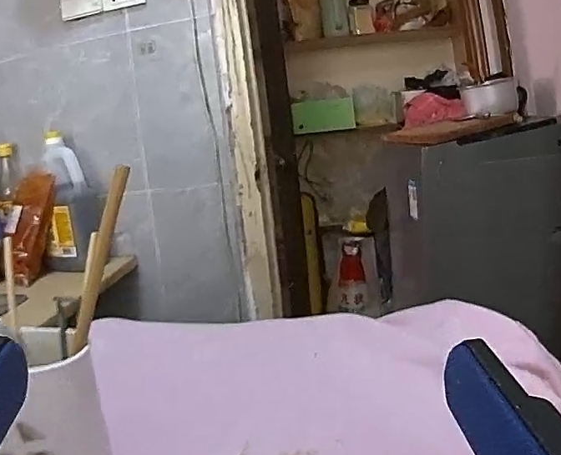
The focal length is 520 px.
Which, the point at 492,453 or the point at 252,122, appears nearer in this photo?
the point at 492,453

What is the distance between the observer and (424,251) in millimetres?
1248

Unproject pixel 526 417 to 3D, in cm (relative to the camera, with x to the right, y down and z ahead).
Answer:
(4.6, 3.5, 8.2)

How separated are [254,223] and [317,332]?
0.420 metres

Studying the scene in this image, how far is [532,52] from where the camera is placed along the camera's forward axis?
59.19 inches

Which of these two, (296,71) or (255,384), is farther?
(296,71)

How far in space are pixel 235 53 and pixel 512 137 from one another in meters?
0.727

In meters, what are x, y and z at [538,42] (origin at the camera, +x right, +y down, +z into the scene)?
(0.850, -0.575, 1.435)

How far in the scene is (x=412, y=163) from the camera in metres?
1.274

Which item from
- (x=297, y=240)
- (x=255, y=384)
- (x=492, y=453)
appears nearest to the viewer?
(x=492, y=453)

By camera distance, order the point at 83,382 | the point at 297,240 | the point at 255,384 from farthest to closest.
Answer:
the point at 297,240
the point at 255,384
the point at 83,382

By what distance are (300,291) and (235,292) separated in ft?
2.504

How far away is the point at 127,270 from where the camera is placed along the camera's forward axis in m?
0.894

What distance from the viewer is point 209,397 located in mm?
412

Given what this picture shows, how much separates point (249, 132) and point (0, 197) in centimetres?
50.6

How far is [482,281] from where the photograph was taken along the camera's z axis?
1235 mm

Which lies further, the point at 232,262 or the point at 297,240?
the point at 297,240

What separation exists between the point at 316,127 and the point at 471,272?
3.162 ft

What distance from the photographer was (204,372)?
0.457m

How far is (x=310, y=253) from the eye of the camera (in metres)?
1.876

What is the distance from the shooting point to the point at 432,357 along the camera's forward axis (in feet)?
1.372

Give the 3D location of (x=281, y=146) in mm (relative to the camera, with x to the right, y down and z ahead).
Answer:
(5, -267, 1676)

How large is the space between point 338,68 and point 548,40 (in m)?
0.949
